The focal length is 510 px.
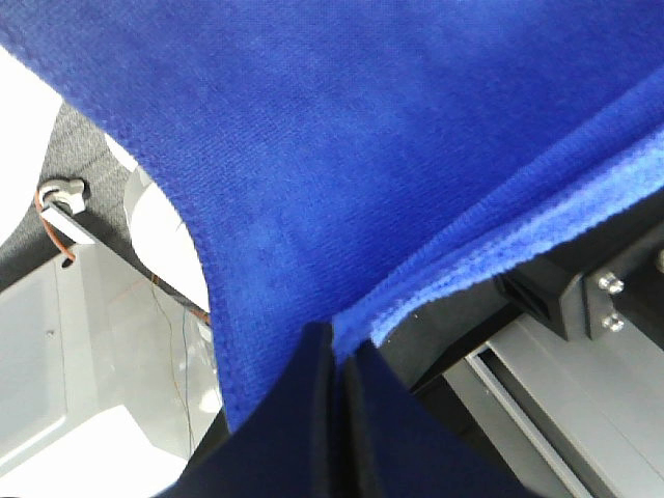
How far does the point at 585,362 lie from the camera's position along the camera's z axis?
314 millimetres

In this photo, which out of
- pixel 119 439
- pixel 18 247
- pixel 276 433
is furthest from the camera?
pixel 18 247

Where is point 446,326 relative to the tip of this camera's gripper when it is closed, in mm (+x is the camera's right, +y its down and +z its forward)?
(73, 31, 201)

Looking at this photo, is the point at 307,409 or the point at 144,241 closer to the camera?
the point at 307,409

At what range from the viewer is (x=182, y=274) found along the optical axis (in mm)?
419

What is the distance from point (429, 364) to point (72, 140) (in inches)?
32.33

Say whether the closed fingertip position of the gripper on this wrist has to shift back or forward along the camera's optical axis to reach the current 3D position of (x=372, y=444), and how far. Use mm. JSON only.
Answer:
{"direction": "back", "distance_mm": 50}

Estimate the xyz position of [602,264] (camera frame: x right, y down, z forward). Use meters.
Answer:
(0.112, 0.016, 0.213)

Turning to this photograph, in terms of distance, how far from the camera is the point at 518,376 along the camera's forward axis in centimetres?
33.0

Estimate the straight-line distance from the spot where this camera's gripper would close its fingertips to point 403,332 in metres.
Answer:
0.18

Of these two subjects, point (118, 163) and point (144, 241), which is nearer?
point (144, 241)

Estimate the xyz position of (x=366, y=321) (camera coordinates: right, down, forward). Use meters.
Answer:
(0.008, 0.020, 0.106)

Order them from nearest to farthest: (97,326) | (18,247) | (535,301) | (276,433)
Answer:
(276,433), (535,301), (97,326), (18,247)

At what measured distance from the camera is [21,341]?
0.79 meters

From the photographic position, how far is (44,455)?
0.65m

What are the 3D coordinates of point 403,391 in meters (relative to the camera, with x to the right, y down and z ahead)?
(0.012, 0.028, 0.087)

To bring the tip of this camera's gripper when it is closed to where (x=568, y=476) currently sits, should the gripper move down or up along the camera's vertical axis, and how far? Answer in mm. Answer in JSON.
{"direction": "down", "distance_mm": 119}

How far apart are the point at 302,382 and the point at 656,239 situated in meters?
0.19

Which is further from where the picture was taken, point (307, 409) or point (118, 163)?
point (118, 163)

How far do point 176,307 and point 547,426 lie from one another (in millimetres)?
846

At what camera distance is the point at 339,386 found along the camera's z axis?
0.10 metres

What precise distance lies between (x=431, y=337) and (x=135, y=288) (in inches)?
31.17

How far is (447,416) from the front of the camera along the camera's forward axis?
0.32m

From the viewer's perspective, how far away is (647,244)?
0.703ft

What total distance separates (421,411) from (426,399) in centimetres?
26.4

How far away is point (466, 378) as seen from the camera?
0.37 meters

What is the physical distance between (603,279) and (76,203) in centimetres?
93.1
